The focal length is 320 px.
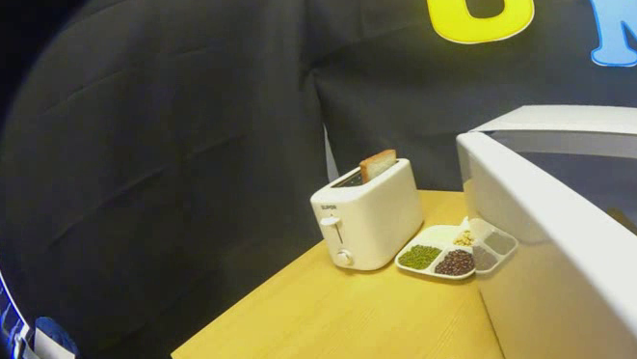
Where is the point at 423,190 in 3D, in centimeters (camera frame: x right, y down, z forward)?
(28.5, 3.2, 83.0)

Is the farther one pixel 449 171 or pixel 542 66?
pixel 449 171

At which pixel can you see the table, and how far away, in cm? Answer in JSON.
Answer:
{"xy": [303, 346], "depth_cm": 38.5}

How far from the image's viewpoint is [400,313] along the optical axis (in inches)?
14.93

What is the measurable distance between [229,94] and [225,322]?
67.9 cm

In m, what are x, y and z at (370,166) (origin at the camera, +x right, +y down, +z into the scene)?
(0.086, -0.025, 0.529)

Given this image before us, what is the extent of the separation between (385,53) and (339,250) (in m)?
0.65

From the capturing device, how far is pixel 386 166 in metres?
0.56

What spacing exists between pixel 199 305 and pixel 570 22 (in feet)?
3.98

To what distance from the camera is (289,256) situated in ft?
3.20

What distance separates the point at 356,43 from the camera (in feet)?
2.94

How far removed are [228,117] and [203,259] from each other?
1.445ft

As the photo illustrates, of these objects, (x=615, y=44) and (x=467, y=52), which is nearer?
(x=615, y=44)

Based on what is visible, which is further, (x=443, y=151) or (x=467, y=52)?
(x=443, y=151)

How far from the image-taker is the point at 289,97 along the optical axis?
99.7 cm

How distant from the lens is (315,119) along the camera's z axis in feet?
3.46

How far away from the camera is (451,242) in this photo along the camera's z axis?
49.6 cm

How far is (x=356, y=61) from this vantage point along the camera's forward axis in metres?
0.91
